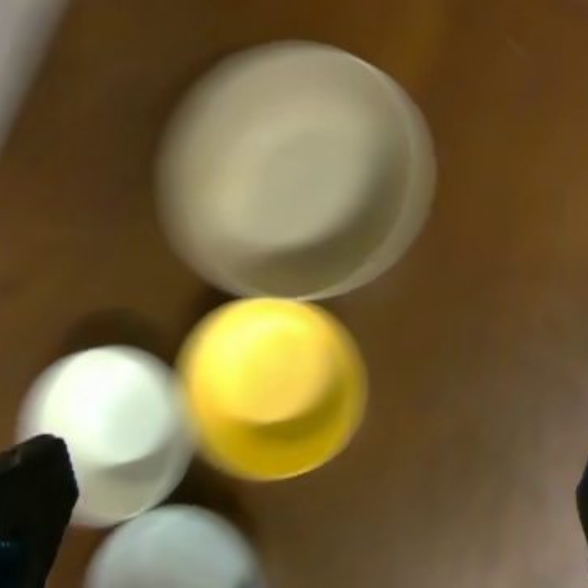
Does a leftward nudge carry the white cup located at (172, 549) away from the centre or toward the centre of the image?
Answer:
away from the centre
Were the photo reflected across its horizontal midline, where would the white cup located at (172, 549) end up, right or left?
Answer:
left
